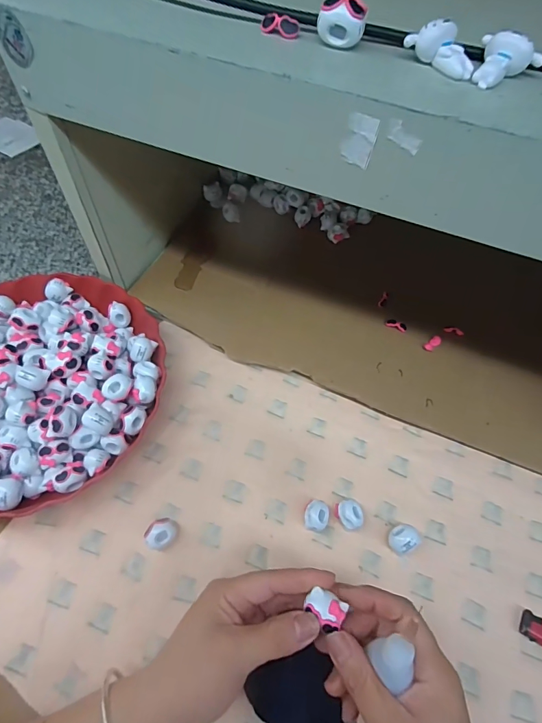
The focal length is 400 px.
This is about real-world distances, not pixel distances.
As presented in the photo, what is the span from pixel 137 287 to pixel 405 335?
0.307m

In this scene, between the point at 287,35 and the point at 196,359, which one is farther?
the point at 196,359

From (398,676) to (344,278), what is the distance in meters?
0.376

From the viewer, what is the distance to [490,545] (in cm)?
35.2

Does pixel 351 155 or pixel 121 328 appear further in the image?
pixel 121 328

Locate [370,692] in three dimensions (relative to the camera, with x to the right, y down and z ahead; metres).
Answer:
(0.057, 0.189, 0.226)

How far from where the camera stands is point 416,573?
339 mm

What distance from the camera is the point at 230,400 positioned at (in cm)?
41.1

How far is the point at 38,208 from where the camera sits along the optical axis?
54.6 cm

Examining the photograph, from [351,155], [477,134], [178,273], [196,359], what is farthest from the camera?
[178,273]

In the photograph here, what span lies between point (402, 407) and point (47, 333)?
0.360 m

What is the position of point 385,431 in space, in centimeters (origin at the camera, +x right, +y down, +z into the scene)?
(11.6, 7.1, 40.0)

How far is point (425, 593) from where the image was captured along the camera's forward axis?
0.332 metres

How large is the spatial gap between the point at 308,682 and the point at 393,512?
14.9cm

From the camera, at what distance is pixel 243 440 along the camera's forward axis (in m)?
0.389

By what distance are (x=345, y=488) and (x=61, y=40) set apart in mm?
389

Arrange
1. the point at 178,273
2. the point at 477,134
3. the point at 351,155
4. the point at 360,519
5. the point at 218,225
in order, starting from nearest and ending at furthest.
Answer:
the point at 477,134
the point at 351,155
the point at 360,519
the point at 178,273
the point at 218,225

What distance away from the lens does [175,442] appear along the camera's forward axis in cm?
38.4

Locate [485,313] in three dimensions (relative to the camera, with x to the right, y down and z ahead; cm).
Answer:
(23.9, -5.4, 44.2)

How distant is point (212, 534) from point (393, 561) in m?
0.158

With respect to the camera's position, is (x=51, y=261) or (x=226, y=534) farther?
(x=51, y=261)

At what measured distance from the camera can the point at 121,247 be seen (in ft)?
1.371

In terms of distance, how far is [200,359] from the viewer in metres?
0.431
